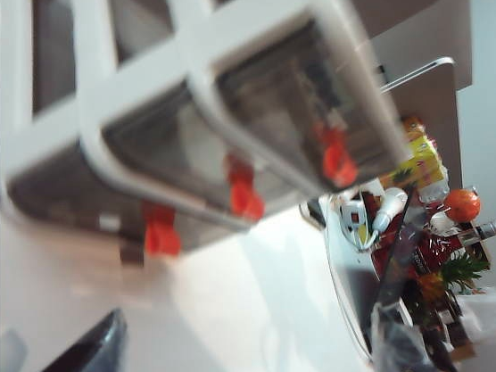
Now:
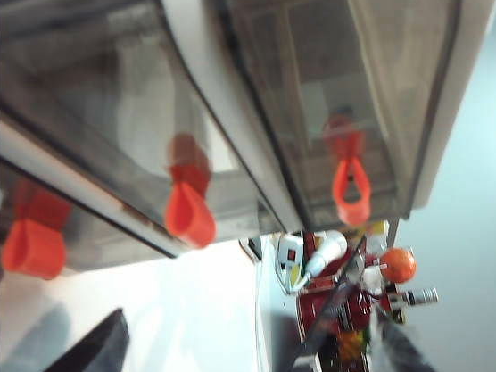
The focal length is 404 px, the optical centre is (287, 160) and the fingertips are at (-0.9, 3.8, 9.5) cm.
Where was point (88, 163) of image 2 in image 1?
[180, 185]
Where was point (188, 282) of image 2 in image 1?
[268, 252]
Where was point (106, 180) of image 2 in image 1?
[192, 192]
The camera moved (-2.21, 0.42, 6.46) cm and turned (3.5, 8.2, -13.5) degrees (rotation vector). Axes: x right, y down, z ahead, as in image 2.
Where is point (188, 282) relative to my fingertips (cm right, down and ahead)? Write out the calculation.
Same point in image 1: (268, 252)
Lens distortion: small
Without the rotation = (268, 252) rotated by (-3.5, -8.2, 13.5) degrees = (184, 266)
Disparity in y = 266 − 282 = -16 px
Pixels from centre = 266 − 160 = 106 px
Depth = (focal length × move down − pixels from centre × move ahead) / disparity = (404 × 0.42 − 106 × 6.46) / (-16) = (169.68 − 684.76) / (-16) = -515.08 / (-16) = 32.2 cm
Right of the camera = (x − centre x) × depth / focal length = (188 − 287) × 32.2 / 404 = -7.9 cm
Down from the camera = (y − centre y) × depth / focal length = (282 − 160) × 32.2 / 404 = 9.7 cm
Offset = (right, down, depth) − fingertips = (-7.9, 9.7, 32.2) − (-0.9, 3.8, 9.5) = (-7.0, 5.9, 22.7) cm
Would closing now pinch that exact spot? no
